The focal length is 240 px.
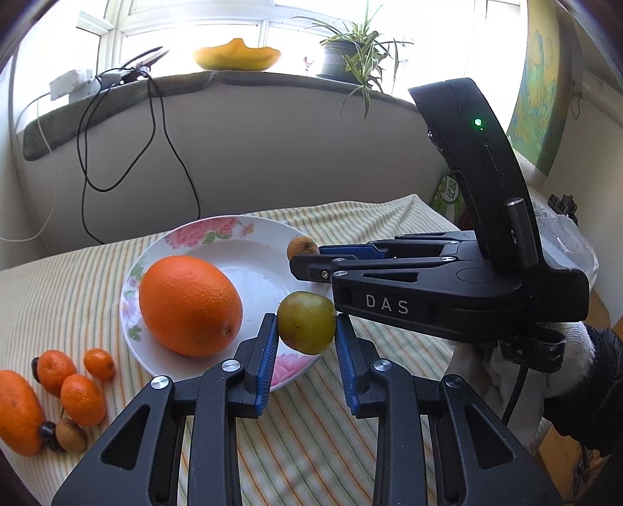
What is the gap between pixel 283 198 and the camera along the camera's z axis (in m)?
0.529

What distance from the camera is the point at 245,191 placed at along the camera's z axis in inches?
18.85

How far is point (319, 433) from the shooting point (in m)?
0.124

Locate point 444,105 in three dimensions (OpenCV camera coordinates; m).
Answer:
(0.053, -0.059, 0.066)

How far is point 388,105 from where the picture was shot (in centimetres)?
46.2

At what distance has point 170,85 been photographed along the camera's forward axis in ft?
0.894

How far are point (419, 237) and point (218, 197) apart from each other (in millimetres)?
415

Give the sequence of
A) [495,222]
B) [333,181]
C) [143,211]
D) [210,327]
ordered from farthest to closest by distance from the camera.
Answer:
1. [333,181]
2. [143,211]
3. [210,327]
4. [495,222]

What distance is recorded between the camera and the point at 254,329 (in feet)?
0.584

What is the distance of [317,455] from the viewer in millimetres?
111

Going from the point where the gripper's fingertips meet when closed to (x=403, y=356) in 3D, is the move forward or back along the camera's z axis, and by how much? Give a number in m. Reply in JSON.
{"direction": "forward", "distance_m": 0.046}

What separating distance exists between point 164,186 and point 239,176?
154mm

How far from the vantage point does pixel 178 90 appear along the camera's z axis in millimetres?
285

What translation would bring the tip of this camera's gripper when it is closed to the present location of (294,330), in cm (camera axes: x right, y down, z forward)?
(-0.5, 0.0, -2.0)

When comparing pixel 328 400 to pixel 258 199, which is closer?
pixel 328 400

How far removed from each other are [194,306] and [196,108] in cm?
37.6

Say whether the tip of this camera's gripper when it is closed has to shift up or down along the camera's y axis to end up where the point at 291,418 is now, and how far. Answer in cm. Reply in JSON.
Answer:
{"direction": "down", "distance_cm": 7.0}

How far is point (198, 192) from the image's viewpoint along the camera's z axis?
0.432 meters

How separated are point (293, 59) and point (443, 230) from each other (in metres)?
1.095

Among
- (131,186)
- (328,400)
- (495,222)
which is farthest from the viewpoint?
(131,186)

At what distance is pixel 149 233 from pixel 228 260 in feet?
1.103

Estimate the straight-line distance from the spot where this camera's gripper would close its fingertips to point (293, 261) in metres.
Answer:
0.053

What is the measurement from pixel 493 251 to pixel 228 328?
138mm

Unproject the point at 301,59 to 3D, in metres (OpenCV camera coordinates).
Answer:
(-0.025, -0.958, 0.859)

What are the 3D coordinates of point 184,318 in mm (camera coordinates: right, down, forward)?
(-67, 33, 116)

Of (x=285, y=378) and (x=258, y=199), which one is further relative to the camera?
(x=258, y=199)

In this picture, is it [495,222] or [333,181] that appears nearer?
[495,222]
